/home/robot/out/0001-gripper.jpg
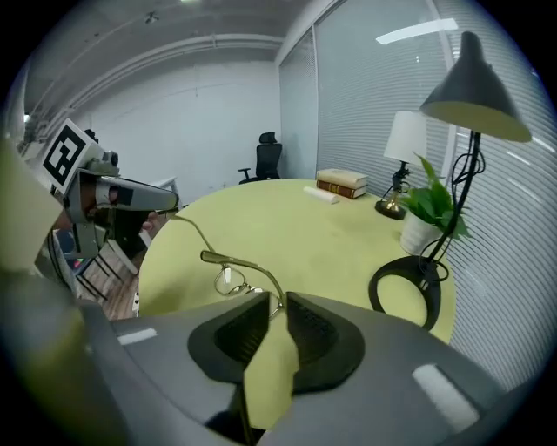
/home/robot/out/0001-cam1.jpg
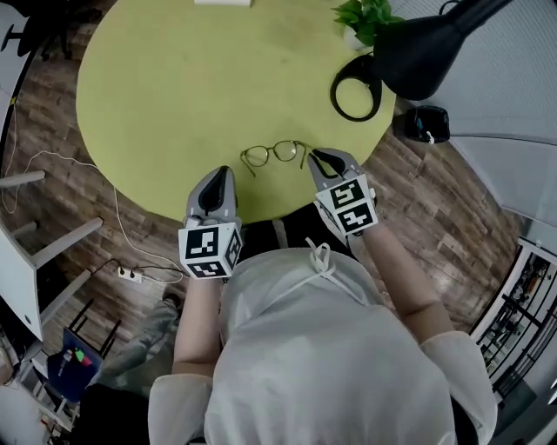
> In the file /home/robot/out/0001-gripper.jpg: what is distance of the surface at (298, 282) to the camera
22.0 centimeters.
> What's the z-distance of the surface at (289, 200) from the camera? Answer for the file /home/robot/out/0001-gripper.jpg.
55.9 centimeters.
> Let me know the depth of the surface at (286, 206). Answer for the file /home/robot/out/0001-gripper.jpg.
49.6 centimeters.
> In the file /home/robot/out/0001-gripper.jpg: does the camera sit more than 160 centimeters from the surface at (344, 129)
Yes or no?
No.
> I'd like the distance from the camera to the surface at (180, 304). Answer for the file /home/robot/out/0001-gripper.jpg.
17.4 centimeters.
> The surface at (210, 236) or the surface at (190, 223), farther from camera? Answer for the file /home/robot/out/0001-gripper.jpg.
The surface at (190, 223).
